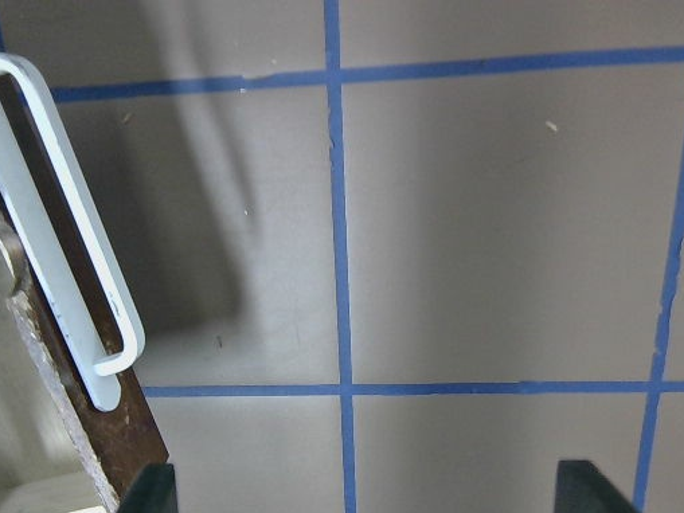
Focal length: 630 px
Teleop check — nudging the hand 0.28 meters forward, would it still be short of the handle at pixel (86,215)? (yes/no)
No.
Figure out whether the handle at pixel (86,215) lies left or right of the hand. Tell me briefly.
Compared with the jaws, the handle at pixel (86,215) is off to the left.
